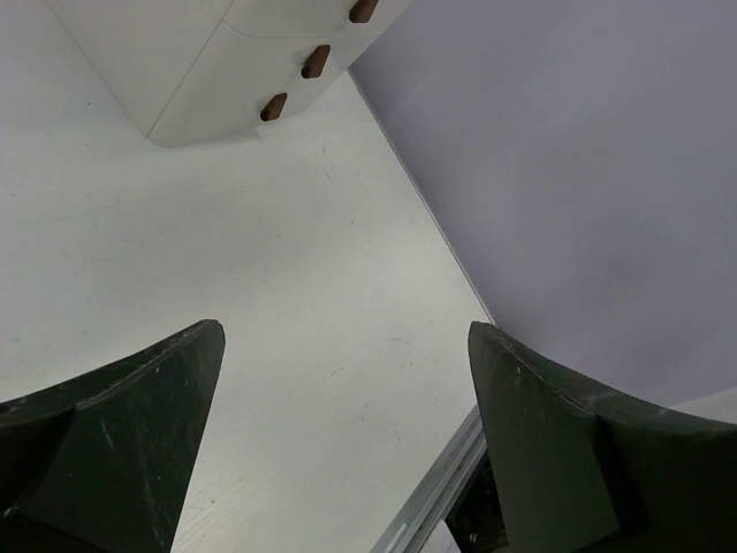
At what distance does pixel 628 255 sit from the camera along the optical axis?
662 millimetres

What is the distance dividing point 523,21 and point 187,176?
524mm

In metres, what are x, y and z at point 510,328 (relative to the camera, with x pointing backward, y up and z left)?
(-0.800, -0.085, -0.267)

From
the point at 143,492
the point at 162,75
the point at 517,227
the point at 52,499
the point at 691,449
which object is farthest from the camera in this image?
the point at 517,227

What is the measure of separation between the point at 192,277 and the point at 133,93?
176mm

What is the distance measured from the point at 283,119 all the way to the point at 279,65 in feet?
0.514

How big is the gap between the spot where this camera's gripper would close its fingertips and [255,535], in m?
0.288

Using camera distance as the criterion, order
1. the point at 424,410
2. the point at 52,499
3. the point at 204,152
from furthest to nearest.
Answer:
the point at 424,410, the point at 204,152, the point at 52,499

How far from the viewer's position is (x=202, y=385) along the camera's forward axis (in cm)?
13.3

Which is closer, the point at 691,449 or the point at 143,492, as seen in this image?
the point at 691,449

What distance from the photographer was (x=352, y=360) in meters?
0.499

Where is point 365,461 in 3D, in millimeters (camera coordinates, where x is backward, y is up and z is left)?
(-458, -183, -6)

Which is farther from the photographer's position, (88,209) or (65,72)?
(65,72)

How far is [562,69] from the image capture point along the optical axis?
2.077 feet

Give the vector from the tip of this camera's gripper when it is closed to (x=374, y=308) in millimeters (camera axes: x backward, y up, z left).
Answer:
(-408, -17, -24)

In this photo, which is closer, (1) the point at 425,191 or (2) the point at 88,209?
(2) the point at 88,209

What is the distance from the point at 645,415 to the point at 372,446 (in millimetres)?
428

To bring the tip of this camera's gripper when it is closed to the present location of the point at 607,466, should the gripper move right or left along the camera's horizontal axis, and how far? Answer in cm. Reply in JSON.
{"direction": "right", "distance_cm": 4.1}

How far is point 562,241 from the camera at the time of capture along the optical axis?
2.315ft

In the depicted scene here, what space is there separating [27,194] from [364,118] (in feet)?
1.632

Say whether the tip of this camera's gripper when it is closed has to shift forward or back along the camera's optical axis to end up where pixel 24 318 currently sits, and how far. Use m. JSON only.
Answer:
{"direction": "forward", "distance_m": 0.157}

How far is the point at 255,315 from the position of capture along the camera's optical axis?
0.435 metres

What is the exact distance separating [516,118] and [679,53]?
0.208m

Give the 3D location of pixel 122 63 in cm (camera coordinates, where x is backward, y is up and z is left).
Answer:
(-39.6, 19.2, 21.0)

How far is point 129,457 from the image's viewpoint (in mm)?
93

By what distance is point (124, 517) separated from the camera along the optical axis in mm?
92

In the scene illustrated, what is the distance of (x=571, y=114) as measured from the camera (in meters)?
0.645
